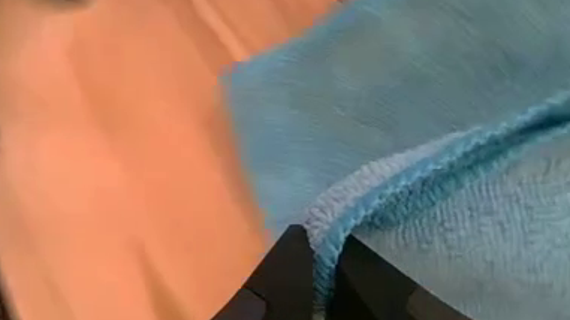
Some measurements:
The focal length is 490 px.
What distance separates the point at <552, 181> from the camera? A rough figure will do. Write numbers in words. One hundred forty-three millimetres.
Tell me the distance between the camera and the point at <443, 250>. A rough figure will do. Write numbers in words. One hundred fifty-one millimetres.
What depth does the camera see the point at <77, 81> at? A rough figure will do. Write numbers in words. Two hundred seventy-eight millimetres.
For this image, determine the depth of the point at <238, 15>. A rough figure will do. Write numbers in words. Two hundred eighteen millimetres.
